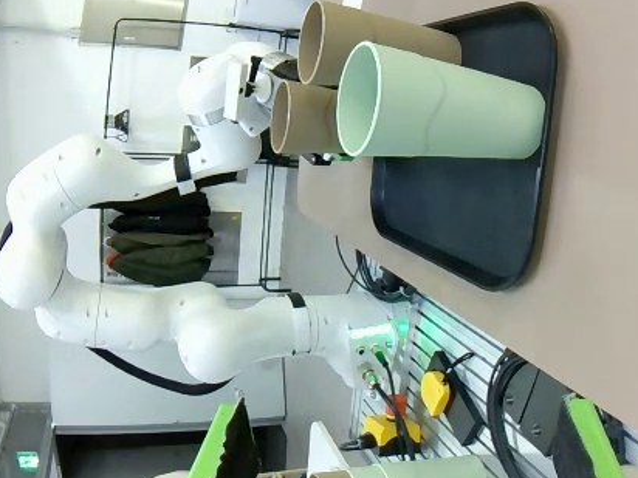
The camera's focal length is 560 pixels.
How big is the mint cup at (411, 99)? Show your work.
True size ≈ 17.1 cm
Opposite edges: (338, 98), (544, 103)
Size in pixels = √((544 − 338)² + (103 − 98)²) = 206 px
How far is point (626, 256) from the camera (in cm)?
37.7
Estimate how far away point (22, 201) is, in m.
0.739
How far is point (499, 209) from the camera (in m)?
0.516
